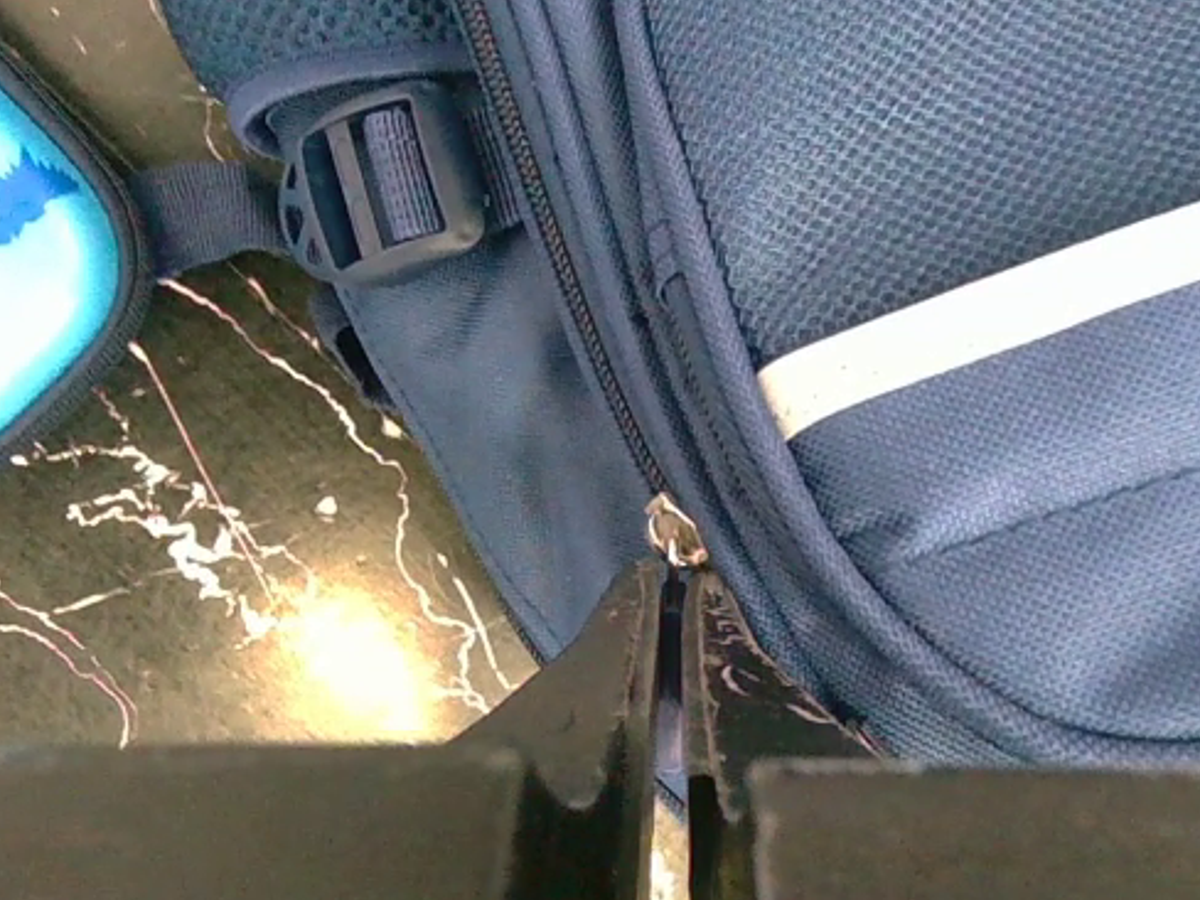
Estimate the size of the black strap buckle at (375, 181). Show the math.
True span ≈ 3.4 cm
Opposite edges: (348, 100), (406, 273)
Apparent span = sqrt((406 - 348)^2 + (273 - 100)^2) = 182 px
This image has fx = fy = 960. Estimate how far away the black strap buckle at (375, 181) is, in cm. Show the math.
Depth = focal length * true span / apparent span = 960 * 3.4 / 182 = 17.9 cm
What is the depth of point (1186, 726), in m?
0.138
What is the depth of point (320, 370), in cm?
25.1
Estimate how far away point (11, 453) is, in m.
0.215
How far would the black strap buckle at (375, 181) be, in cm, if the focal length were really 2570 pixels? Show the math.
Depth = focal length * true span / apparent span = 2570 * 3.4 / 182 = 48.0 cm
